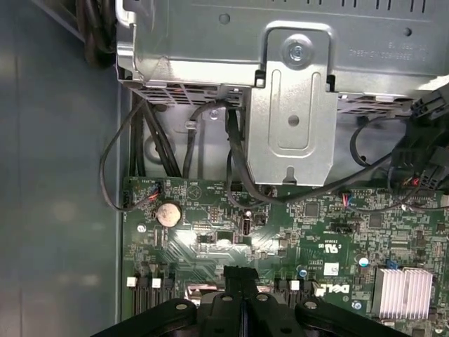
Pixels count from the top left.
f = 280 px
1. closest to cam between the motherboard and the metal drive bracket located at column 292, row 116?
the metal drive bracket
2. How long is the metal drive bracket located at column 292, row 116 in reality (m)?
It's about 0.083 meters long.
3. How broad is the metal drive bracket located at column 292, row 116 (m)?
Looks like 0.049 meters.
4. how far apart the motherboard located at column 311, row 247 and the metal drive bracket located at column 292, row 116
(in m)
About 0.141 meters, straight-line.
